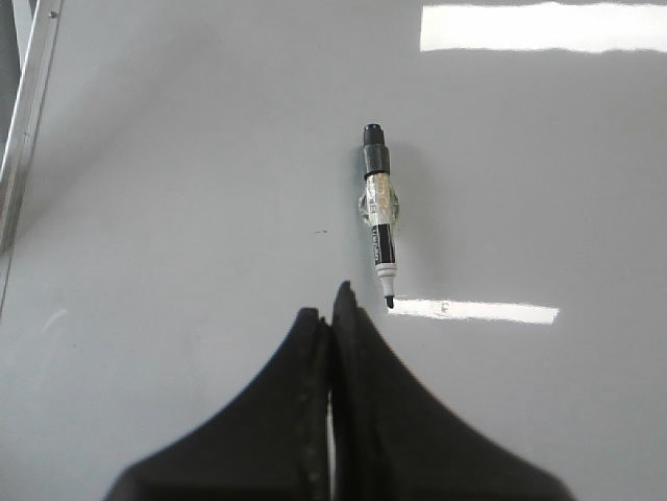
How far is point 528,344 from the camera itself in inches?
14.24

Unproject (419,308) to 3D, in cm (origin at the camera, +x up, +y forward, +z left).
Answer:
(-5.9, 37.1, -6.2)

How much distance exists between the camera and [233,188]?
39.9cm

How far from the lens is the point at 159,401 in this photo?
1.192ft

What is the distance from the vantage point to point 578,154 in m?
0.393

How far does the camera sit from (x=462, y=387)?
1.172ft

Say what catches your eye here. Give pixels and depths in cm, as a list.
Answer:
- whiteboard (189, 188): 40.0 cm
- uncapped marker (377, 214): 36.3 cm
- rail (23, 125): 41.4 cm

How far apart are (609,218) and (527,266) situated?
71 mm

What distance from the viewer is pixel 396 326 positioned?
369 millimetres

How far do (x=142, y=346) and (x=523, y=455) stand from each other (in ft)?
0.906

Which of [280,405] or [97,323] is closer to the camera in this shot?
[280,405]

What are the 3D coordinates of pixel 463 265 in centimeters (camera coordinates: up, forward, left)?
(-2.8, 37.7, -9.5)

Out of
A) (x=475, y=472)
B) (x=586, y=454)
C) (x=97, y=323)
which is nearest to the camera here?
(x=475, y=472)

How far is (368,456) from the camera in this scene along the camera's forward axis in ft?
0.230

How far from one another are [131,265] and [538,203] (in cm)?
30.9

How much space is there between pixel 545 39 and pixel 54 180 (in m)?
0.408

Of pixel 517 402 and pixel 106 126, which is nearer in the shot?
pixel 517 402

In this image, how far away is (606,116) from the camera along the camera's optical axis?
400mm
